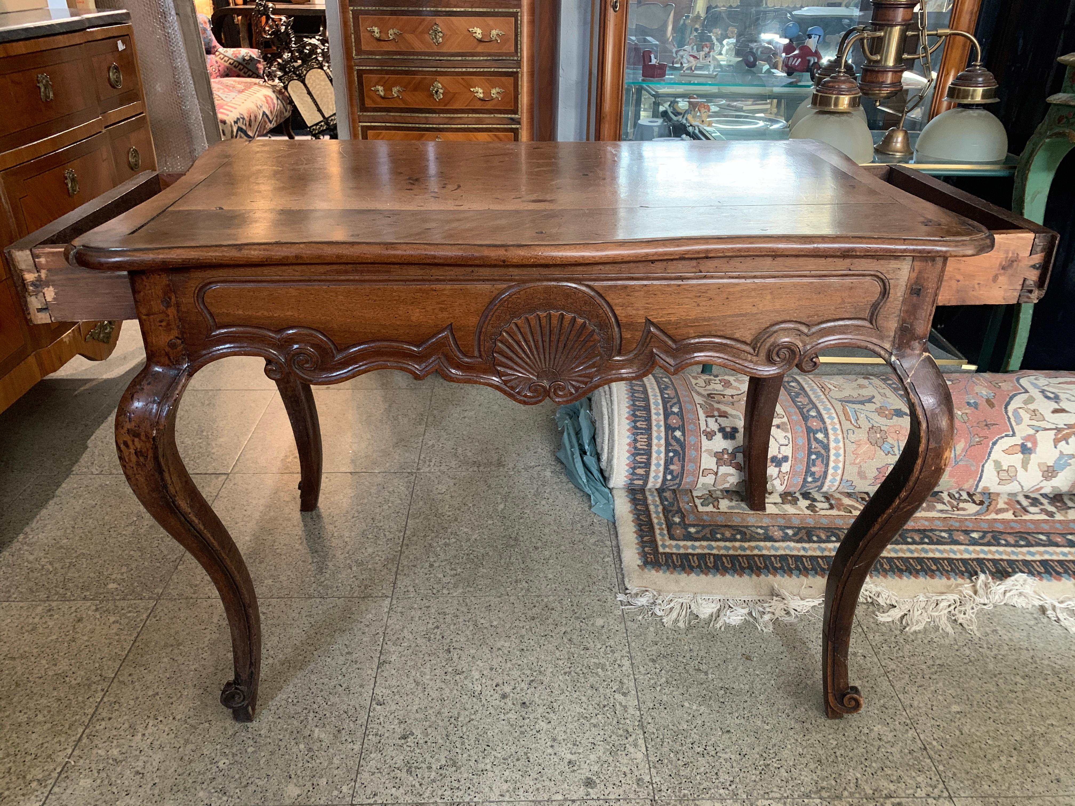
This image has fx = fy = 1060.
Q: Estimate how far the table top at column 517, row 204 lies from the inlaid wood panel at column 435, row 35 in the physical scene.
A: ~1.37 m
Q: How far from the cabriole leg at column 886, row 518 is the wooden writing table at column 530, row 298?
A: About 0.49 m, straight-line.
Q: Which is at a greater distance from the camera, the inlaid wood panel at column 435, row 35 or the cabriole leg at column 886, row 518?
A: I'd go with the inlaid wood panel.
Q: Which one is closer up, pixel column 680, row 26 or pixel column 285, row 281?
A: Pixel column 285, row 281, I think.
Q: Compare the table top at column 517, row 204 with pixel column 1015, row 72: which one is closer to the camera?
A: Looks like the table top at column 517, row 204.
